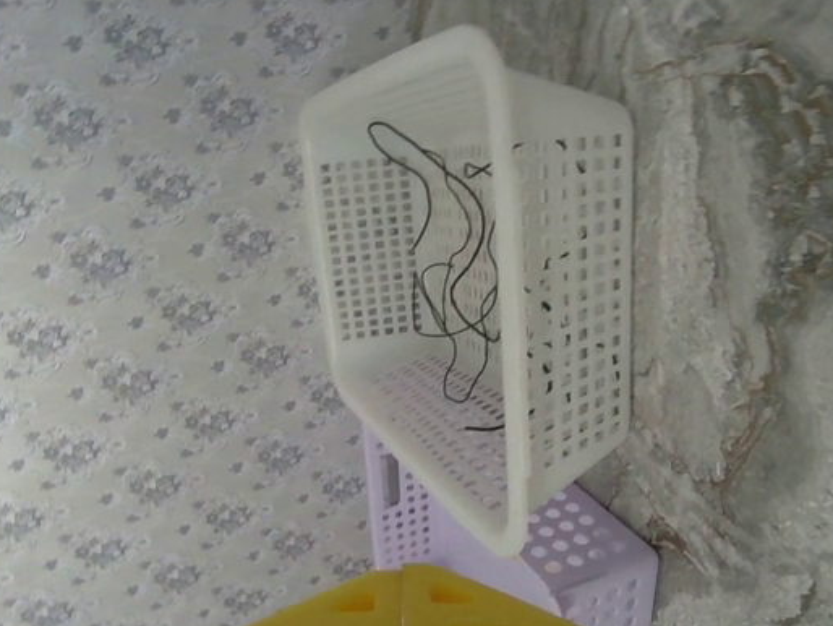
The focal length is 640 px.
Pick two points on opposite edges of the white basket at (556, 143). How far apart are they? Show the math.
Actual size ≈ 26.2 cm
Edge pixels: (466, 26), (466, 527)
Size in the image = 527 − 26 = 501 px
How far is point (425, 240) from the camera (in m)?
0.584
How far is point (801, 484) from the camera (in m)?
0.279
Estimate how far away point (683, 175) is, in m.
0.307
